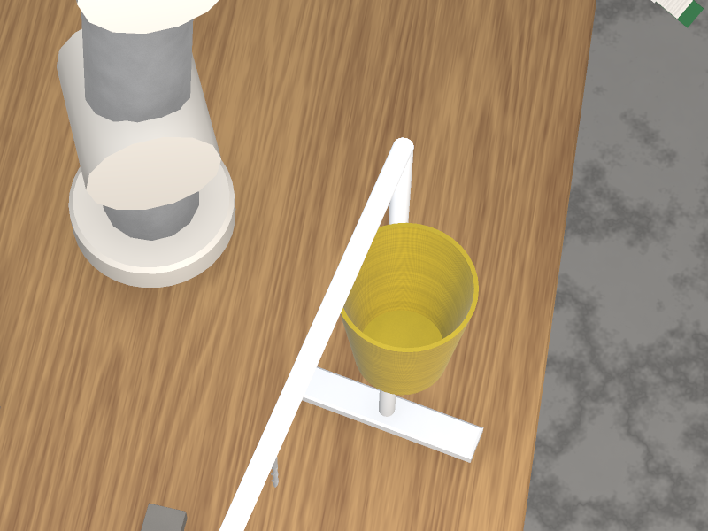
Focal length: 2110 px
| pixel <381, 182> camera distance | 1.3 m |
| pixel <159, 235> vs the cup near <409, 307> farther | pixel <159, 235> |
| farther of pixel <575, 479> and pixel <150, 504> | pixel <575, 479> |
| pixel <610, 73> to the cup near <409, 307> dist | 1.6 m |
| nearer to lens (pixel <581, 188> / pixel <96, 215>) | pixel <96, 215> |
